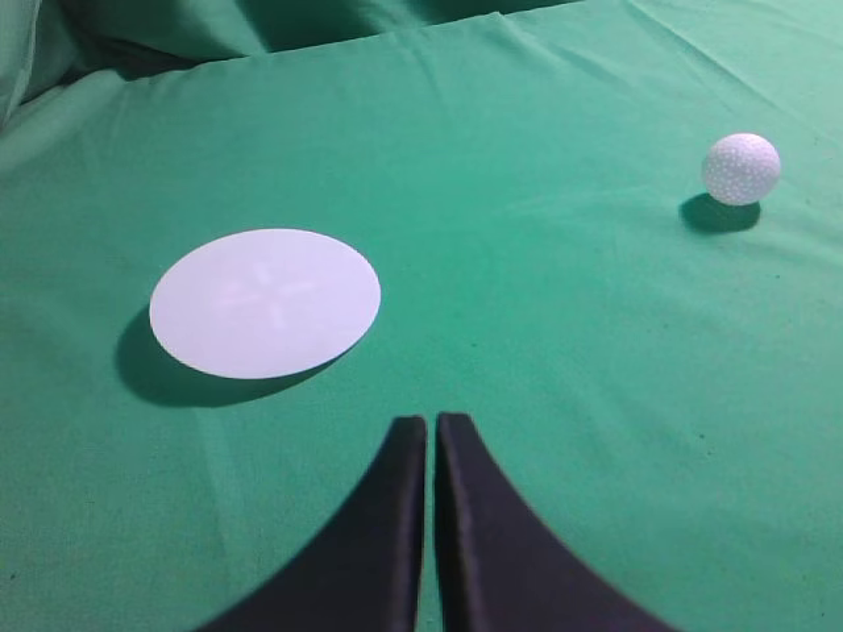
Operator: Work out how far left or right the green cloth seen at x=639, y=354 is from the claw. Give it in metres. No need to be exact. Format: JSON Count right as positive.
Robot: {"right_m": 0.10}
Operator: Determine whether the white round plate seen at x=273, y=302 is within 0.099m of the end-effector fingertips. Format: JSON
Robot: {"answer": false}
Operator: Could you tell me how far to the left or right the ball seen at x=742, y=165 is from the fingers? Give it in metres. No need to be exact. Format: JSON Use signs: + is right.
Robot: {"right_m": 0.16}
